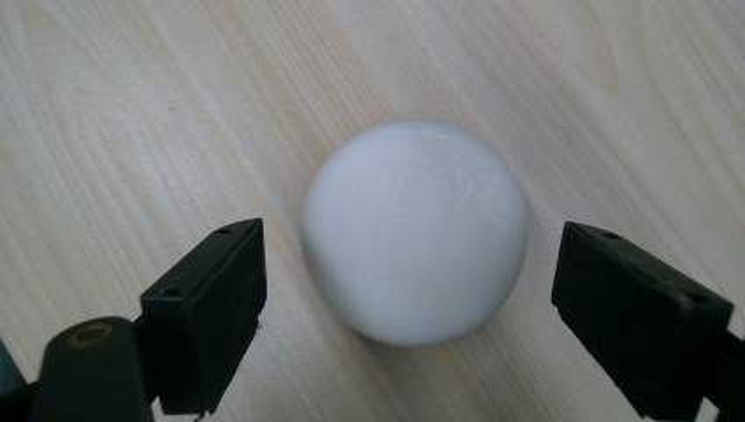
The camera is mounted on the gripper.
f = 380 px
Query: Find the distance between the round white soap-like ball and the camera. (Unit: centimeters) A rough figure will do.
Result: 10 cm.
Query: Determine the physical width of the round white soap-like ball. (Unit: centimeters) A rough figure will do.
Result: 6 cm.
